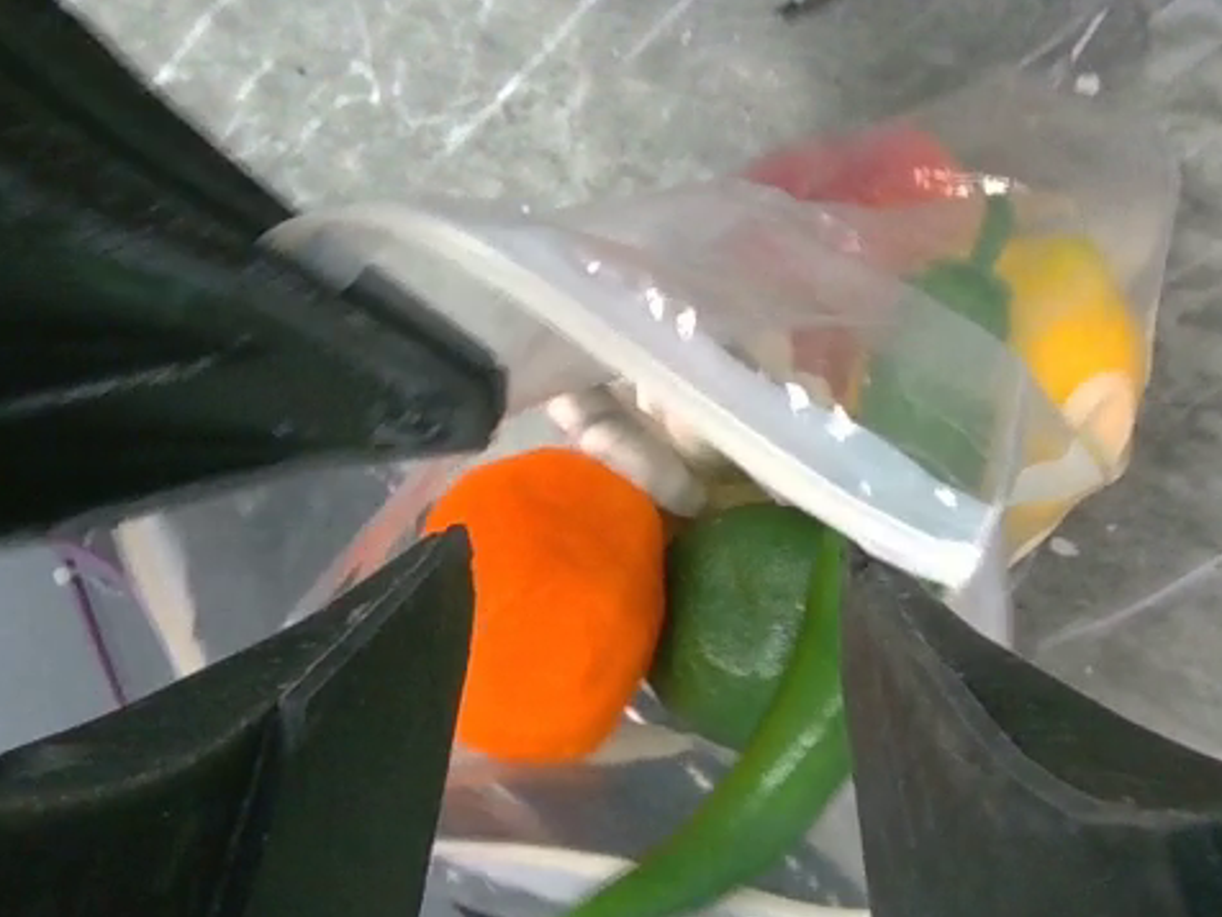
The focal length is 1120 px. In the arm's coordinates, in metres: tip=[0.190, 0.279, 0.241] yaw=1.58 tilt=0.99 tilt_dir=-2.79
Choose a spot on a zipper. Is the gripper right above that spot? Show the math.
Zipper: pixel (743, 440)
Where the gripper would land: (1008, 504)
Offset right in the image ≈ 0.015 m (as if seen from straight overhead; perspective puts the point's pixel left of the landing spot)
Offset up in the image ≈ 0.016 m
Image right, in the arm's axes = (cos(yaw), sin(yaw)) = (cos(1.58), sin(1.58)) = (-0.009, 1.000)
Image up, in the arm's axes = (-sin(yaw), cos(yaw)) = (-1.000, -0.009)
Move = offset right · image right + offset up · image up = 0.015 · (-0.009, 1.000) + 0.016 · (-1.000, -0.009) = (-0.016, 0.015) m
Goal = tip + move = (0.190, 0.279) + (-0.016, 0.015) = (0.174, 0.294) m
Distance to move = √((-0.016)² + 0.015²) = 0.022 m
Lined up (within 0.02 m)? 0.022 ≥ 0.02, so no
